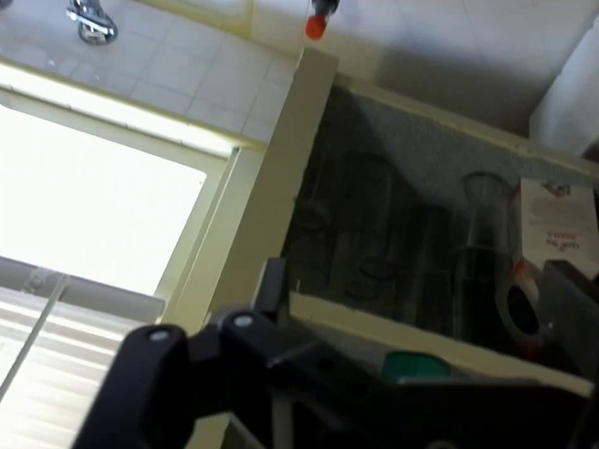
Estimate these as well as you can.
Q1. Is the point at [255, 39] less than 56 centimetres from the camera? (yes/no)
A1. No.

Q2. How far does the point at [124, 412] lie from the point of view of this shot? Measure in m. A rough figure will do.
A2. Roughly 0.09 metres from the viewpoint.

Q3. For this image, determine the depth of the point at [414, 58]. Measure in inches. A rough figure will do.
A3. Maybe 37 inches.

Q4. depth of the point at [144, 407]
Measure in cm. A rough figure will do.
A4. Approximately 9 centimetres.

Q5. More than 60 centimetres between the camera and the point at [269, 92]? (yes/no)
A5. Yes.

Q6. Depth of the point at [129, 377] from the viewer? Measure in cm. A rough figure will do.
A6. Close to 10 centimetres.

